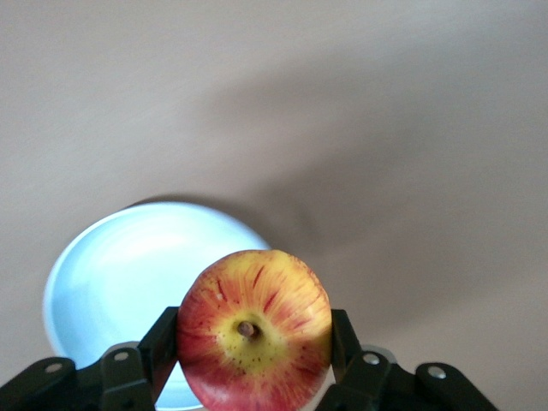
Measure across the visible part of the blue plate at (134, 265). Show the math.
Real size: about 16.7 cm
Edges: (47, 331), (216, 210)
Apparent size = sqrt((216 - 47)^2 + (331 - 210)^2) = 208 px
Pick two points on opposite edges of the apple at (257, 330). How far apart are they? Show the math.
Real size: about 6.3 cm
Edges: (176, 330), (330, 330)
Apparent size = 330 - 176 = 154 px
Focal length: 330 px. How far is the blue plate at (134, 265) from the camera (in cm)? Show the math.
Depth = focal length * real size / apparent size = 330 * 16.7 / 208 = 26.5 cm
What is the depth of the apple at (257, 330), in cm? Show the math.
Depth = focal length * real size / apparent size = 330 * 6.3 / 154 = 13.5 cm
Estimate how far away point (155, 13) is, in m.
0.236
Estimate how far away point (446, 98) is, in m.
0.273
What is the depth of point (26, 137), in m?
0.249
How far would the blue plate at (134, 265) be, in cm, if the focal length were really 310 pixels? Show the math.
Depth = focal length * real size / apparent size = 310 * 16.7 / 208 = 24.9 cm
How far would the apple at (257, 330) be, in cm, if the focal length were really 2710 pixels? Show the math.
Depth = focal length * real size / apparent size = 2710 * 6.3 / 154 = 110.9 cm
